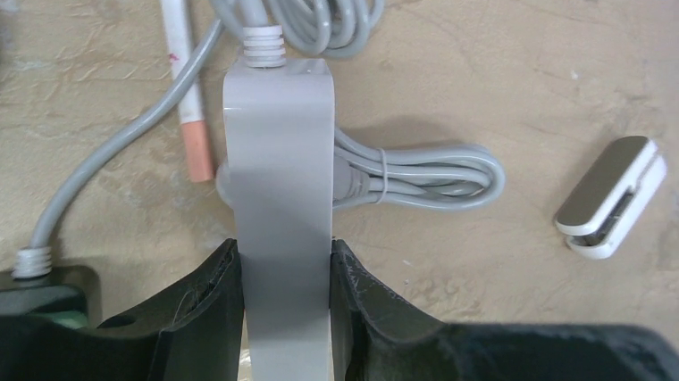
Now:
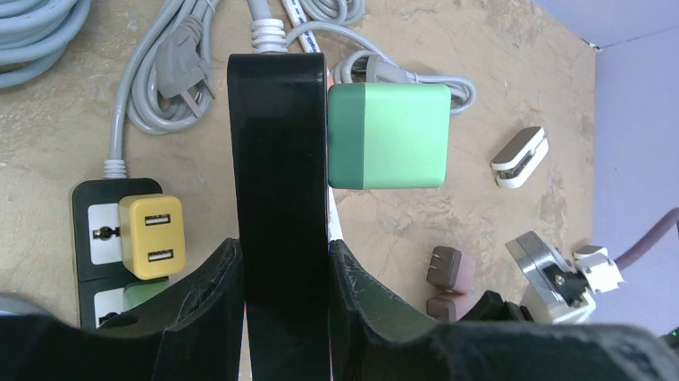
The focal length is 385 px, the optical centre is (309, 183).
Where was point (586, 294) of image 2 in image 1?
out of view
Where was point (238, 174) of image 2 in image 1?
moved
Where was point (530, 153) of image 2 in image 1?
[630, 191]
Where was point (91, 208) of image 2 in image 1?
out of view
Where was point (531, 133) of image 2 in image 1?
[629, 152]
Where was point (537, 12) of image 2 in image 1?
out of view
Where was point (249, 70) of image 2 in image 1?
moved
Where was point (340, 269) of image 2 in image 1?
on the gripper
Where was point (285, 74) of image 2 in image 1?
moved
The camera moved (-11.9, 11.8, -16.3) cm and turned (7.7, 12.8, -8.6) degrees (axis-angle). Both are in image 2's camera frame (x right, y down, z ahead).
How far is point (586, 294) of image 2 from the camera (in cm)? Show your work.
Same point in image 1: out of view, so can't triangulate
Depth by eye: about 24.9 cm
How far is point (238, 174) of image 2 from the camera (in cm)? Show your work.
Same point in image 1: it moved, so can't triangulate
Depth by eye: about 12.5 cm
